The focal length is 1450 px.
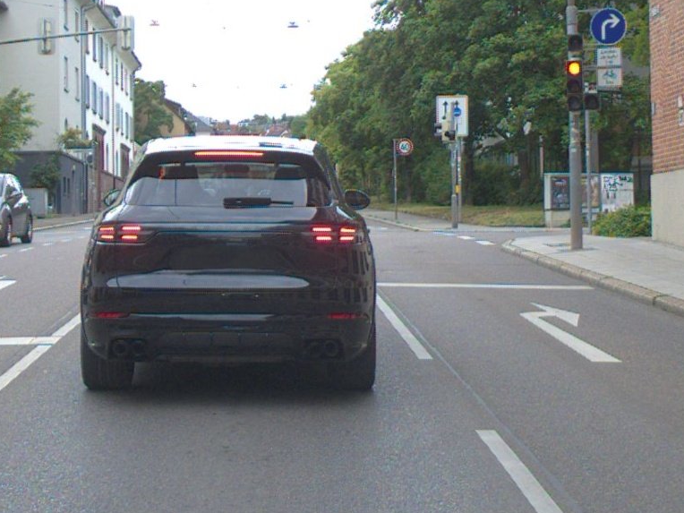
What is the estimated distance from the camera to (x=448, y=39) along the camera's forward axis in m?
49.1

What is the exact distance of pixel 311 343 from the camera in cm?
952

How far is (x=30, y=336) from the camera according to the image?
1290 cm

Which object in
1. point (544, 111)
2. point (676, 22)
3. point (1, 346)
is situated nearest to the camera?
point (1, 346)

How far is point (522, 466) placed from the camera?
24.4 feet

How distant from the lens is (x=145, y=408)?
918cm

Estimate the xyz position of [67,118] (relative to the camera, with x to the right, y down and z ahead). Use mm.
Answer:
(-14291, -6828, 74690)

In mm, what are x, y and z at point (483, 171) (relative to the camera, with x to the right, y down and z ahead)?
(6461, -3750, 66519)

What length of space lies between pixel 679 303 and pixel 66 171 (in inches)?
2403

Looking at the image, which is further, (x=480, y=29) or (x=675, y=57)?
(x=480, y=29)

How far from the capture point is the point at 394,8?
57638mm

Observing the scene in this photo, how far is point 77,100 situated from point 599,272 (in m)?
61.9

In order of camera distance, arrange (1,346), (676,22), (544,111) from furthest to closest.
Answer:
(544,111), (676,22), (1,346)

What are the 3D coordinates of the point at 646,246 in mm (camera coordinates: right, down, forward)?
(4949, -164, 23642)

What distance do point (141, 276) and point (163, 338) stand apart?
40 cm

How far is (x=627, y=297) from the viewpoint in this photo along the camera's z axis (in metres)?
17.3

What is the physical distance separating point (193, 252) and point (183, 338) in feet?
1.66

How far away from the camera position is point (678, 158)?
23496 mm

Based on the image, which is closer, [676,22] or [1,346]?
[1,346]

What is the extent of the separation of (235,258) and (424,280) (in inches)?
429

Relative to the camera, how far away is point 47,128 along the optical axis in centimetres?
7229

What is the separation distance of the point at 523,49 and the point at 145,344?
40.2 m
